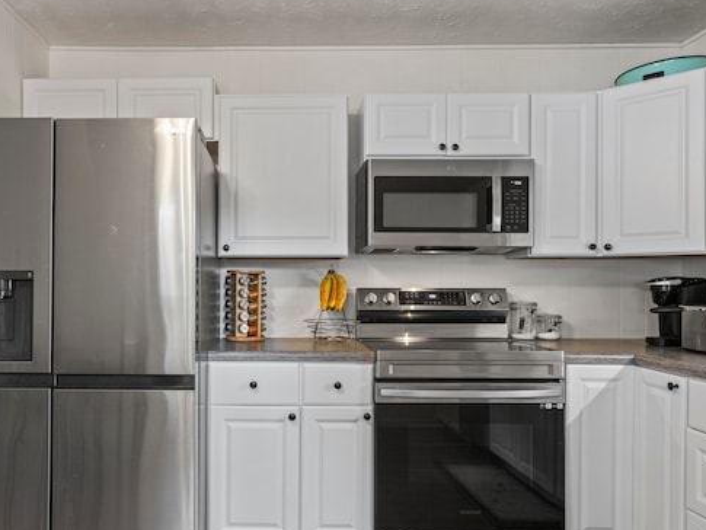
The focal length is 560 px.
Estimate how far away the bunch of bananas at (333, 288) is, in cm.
283.0
